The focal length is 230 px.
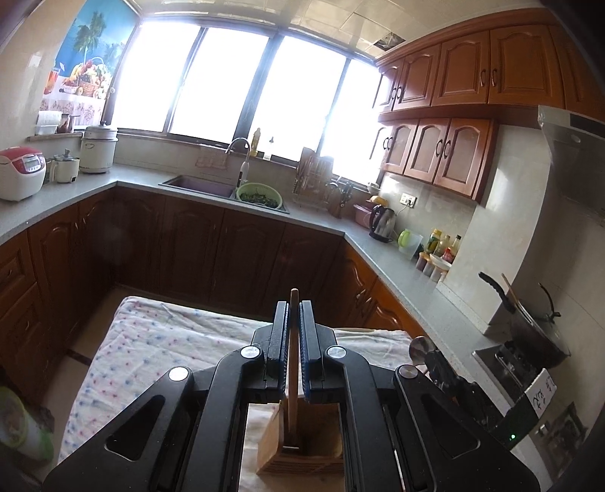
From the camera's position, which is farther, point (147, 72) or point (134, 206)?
point (147, 72)

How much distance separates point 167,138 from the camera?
63.08 inches

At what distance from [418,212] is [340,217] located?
0.600m

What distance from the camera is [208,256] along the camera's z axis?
4.353ft

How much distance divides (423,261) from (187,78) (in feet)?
7.362

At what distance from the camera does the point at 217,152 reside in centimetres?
159.1

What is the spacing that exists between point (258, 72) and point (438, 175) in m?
1.605

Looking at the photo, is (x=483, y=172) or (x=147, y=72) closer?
(x=483, y=172)

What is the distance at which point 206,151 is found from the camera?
1578 mm

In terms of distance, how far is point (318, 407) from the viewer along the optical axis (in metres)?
0.219

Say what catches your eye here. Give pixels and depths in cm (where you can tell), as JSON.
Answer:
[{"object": "wooden chopstick", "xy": [293, 363]}, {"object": "dotted cloth", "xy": [159, 341], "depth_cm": 37.5}, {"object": "wooden holder", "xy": [303, 450]}]

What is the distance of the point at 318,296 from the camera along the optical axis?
153.1cm

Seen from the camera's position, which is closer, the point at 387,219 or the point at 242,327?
the point at 242,327

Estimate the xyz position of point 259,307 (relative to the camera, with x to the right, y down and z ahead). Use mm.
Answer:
(-211, 391, 1519)

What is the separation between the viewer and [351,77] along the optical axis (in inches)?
64.73

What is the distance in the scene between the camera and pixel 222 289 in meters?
1.433

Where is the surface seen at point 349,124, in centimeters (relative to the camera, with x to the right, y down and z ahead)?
(52.4, -110.7, 183.1)

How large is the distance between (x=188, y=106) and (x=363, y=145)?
5.189 ft
